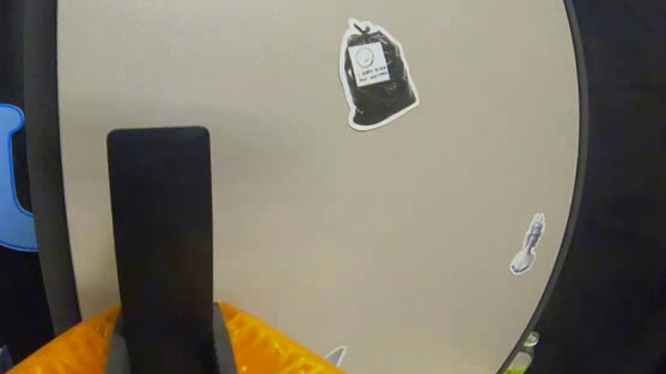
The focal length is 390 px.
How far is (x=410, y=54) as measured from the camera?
0.601ft

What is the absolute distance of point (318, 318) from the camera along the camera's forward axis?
18.9cm

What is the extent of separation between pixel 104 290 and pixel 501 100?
0.787 ft

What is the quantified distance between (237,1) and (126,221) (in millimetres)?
109

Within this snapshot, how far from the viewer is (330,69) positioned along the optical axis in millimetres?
164

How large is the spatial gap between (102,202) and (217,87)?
0.226 ft

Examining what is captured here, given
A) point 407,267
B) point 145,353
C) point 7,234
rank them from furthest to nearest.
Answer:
point 7,234
point 407,267
point 145,353

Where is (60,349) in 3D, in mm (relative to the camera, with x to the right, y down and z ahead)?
(-79, 65, 94)

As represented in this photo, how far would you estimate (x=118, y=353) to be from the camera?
101 mm

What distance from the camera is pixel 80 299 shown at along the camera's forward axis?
13.4 centimetres

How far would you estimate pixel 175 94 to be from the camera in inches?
5.35

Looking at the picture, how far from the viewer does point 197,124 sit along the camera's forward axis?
0.14m

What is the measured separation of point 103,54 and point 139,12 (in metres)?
0.02

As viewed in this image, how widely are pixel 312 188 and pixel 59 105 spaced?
0.367ft

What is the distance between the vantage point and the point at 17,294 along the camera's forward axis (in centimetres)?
50.4

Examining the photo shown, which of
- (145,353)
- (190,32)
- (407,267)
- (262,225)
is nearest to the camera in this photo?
(145,353)

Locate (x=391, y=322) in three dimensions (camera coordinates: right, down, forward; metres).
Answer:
(0.040, 0.087, 0.215)

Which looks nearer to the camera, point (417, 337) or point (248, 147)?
point (248, 147)

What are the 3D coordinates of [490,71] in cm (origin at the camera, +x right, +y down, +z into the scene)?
(10.1, -7.1, 21.4)

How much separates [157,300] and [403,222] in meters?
0.13

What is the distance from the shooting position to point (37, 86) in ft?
0.38

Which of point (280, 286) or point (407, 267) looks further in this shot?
point (407, 267)

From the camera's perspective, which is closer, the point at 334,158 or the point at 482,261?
the point at 334,158
